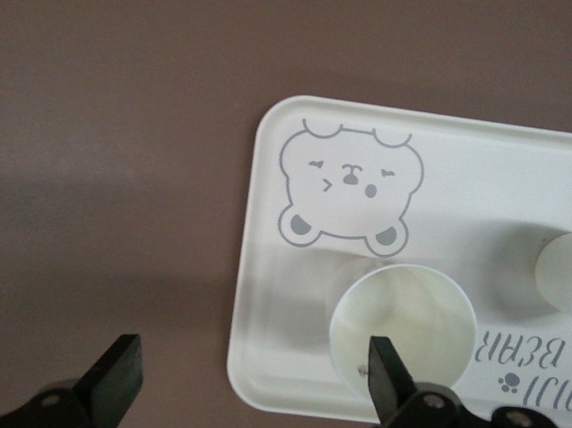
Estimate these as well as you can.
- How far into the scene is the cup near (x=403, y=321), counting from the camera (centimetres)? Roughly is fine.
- 27 centimeters
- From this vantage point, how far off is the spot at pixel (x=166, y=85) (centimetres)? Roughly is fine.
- 27 centimeters
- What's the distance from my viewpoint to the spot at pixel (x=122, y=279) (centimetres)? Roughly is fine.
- 27 centimeters
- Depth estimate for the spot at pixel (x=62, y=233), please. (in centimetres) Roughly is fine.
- 27 centimeters
